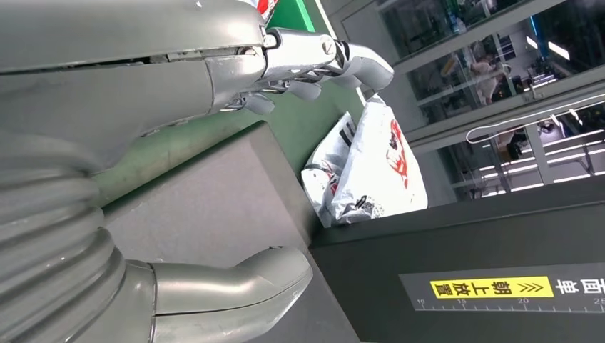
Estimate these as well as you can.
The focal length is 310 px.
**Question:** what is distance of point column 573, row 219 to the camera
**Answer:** around 21 cm

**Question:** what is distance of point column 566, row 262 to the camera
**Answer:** around 23 cm

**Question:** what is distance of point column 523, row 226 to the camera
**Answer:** around 23 cm

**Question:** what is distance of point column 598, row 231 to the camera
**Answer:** around 21 cm

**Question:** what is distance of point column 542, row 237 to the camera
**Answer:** around 23 cm

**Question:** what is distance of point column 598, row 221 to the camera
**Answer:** around 21 cm

